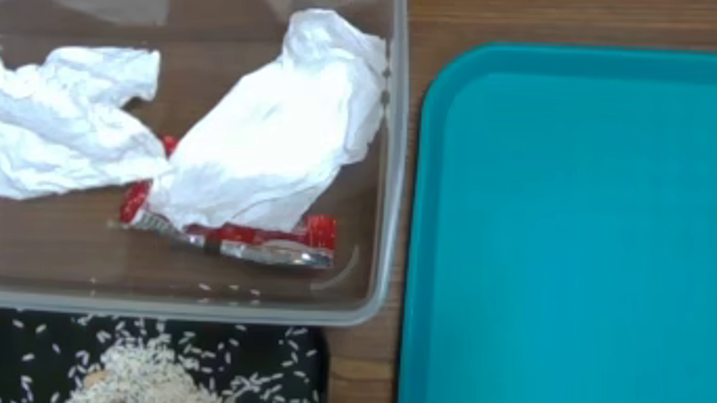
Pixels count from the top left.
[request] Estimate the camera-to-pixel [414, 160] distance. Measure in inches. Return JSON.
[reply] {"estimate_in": 16.4}
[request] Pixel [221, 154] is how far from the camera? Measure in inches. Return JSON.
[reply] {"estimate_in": 16.1}
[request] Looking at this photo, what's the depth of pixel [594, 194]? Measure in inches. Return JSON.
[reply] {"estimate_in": 16.1}
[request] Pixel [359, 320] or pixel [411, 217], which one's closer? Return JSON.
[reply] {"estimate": "pixel [359, 320]"}
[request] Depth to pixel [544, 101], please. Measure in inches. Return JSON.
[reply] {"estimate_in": 16.5}
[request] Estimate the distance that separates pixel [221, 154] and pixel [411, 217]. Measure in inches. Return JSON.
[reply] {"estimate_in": 4.7}
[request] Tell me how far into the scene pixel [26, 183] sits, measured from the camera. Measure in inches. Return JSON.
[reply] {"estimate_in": 16.4}
